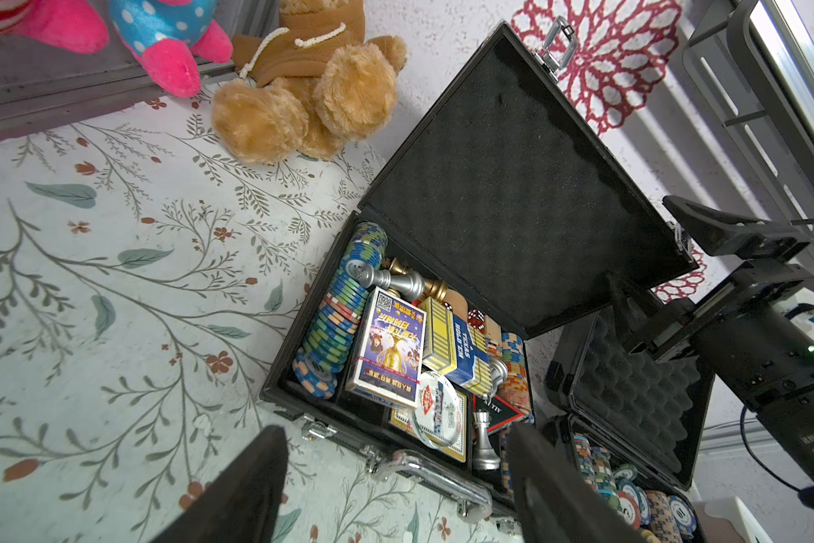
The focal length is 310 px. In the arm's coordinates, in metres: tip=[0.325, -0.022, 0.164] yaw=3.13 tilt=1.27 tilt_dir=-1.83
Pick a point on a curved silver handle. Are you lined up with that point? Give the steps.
Curved silver handle: pixel (406, 461)
Spot straight below the gripper: (251, 494)
Gap right in the image ≈ 0.084 m
Gap up in the image ≈ 0.019 m
Image right, in the arm's axes = (cos(yaw), sin(yaw)) = (cos(3.13), sin(3.13)) = (-1.000, 0.012)
Image up, in the arm's axes = (-sin(yaw), cos(yaw)) = (-0.012, -1.000)
Move = gap right * image right + gap up * image up = 0.084 * (-1.000, 0.012) + 0.019 * (-0.012, -1.000) = (-0.084, -0.018) m
Goal = tip + move = (0.325, -0.022) + (-0.084, -0.018) = (0.241, -0.040) m
Length of the move = sqrt((-0.084)^2 + (-0.018)^2) = 0.086 m
Lined up (within 0.02 m)? 0.086 >= 0.02, so no
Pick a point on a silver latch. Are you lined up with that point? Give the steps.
Silver latch: pixel (314, 430)
Spot straight below the gripper: (251, 494)
Gap right in the image ≈ 0.023 m
Gap up in the image ≈ 0.031 m
Image right, in the arm's axes = (cos(yaw), sin(yaw)) = (cos(3.13), sin(3.13)) = (-1.000, 0.012)
Image up, in the arm's axes = (-sin(yaw), cos(yaw)) = (-0.012, -1.000)
Move = gap right * image right + gap up * image up = 0.023 * (-1.000, 0.012) + 0.031 * (-0.012, -1.000) = (-0.023, -0.031) m
Goal = tip + move = (0.325, -0.022) + (-0.023, -0.031) = (0.302, -0.053) m
Length of the move = sqrt((-0.023)^2 + (-0.031)^2) = 0.039 m
Lined up (within 0.02 m)? 0.039 >= 0.02, so no
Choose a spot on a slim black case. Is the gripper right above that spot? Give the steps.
Slim black case: pixel (505, 202)
Spot straight below the gripper: (251, 494)
Gap right in the image ≈ 0.137 m
Gap up in the image ≈ 0.226 m
Image right, in the arm's axes = (cos(yaw), sin(yaw)) = (cos(3.13), sin(3.13)) = (-1.000, 0.012)
Image up, in the arm's axes = (-sin(yaw), cos(yaw)) = (-0.012, -1.000)
Move = gap right * image right + gap up * image up = 0.137 * (-1.000, 0.012) + 0.226 * (-0.012, -1.000) = (-0.140, -0.224) m
Goal = tip + move = (0.325, -0.022) + (-0.140, -0.224) = (0.185, -0.246) m
Length of the move = sqrt((-0.140)^2 + (-0.224)^2) = 0.264 m
Lined up (within 0.02 m)? 0.264 >= 0.02, so no
